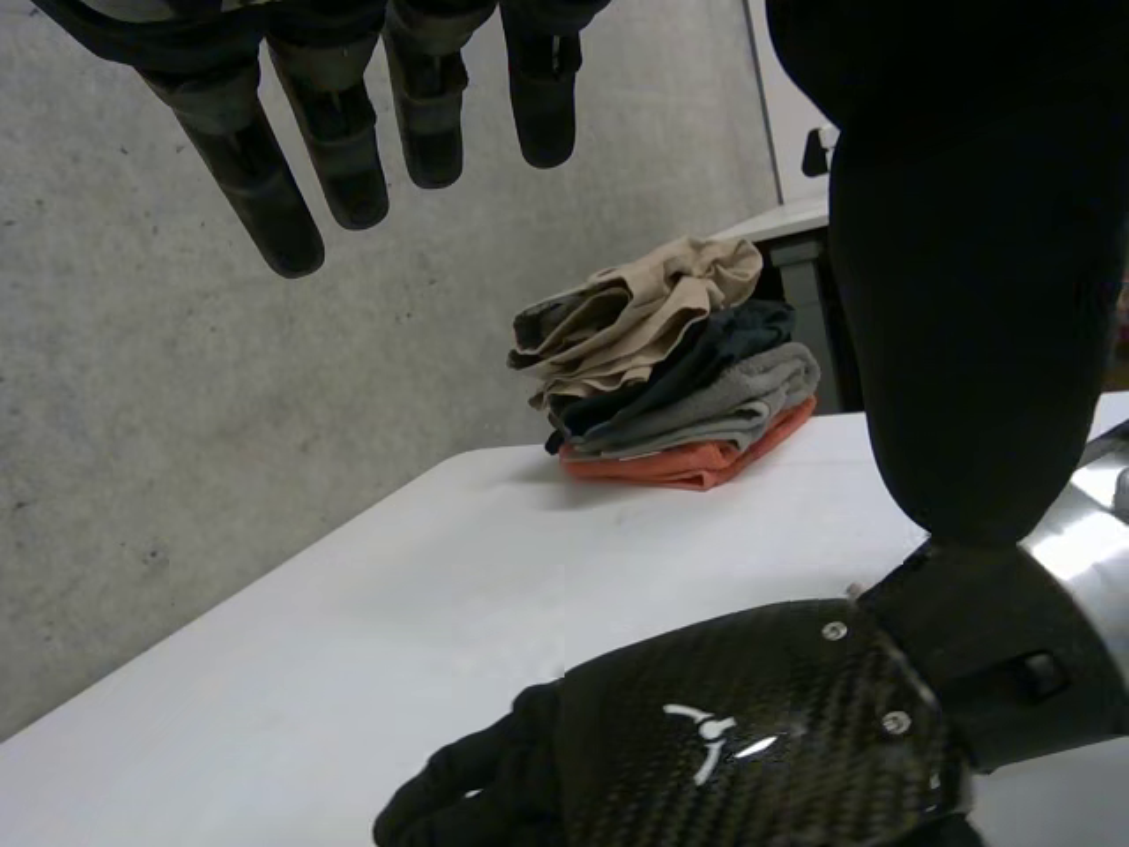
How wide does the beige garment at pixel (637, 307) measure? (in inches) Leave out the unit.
3.5
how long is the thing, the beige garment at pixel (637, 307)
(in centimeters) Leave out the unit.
25.3
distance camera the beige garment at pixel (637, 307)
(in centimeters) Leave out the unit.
59.8
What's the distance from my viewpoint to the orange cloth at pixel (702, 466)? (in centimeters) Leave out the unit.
62.4
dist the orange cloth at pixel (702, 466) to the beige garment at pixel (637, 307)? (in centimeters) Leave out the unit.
15.4
